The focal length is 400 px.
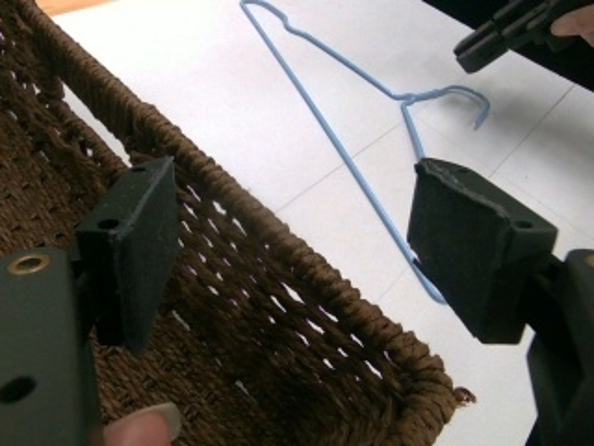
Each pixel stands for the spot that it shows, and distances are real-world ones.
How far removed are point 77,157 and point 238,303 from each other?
5.06 inches

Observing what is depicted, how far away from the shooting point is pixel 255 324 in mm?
164

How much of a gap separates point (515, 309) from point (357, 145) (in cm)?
27.9

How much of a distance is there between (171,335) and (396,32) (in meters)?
0.450

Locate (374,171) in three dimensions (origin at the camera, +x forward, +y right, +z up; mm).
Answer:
(338, 63, 42)

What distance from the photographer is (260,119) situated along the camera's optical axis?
0.345 metres

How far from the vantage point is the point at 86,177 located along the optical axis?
0.222m

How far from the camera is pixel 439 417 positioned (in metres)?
0.104

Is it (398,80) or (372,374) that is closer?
(372,374)

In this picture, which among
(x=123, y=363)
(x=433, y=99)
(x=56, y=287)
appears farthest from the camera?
(x=433, y=99)

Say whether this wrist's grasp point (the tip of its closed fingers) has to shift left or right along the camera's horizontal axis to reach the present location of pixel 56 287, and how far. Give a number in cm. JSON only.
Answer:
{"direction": "left", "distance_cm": 3.8}

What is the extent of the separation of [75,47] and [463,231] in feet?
0.591

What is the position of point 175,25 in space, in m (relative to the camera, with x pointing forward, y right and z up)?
(0.401, -0.124, 0.201)

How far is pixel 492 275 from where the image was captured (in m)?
0.085

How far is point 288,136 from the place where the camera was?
0.340 m

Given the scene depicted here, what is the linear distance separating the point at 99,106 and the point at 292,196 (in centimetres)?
15.5

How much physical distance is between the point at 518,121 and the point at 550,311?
16.61 inches

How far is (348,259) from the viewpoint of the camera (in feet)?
0.913

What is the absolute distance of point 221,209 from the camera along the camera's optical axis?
0.489 feet

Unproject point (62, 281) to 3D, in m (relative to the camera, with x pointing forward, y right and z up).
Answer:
(0.067, -0.041, -0.010)

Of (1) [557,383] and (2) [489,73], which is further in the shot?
(2) [489,73]

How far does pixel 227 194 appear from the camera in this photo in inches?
5.56

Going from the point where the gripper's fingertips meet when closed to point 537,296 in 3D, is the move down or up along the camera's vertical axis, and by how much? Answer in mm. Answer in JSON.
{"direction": "down", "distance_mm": 19}

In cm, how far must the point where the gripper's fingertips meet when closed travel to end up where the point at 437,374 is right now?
6.0

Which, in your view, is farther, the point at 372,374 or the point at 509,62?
the point at 509,62

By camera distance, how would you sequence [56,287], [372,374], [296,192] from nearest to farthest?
[56,287] < [372,374] < [296,192]

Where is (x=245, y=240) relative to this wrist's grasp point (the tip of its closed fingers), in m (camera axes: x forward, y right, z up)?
(0.038, -0.016, -0.011)
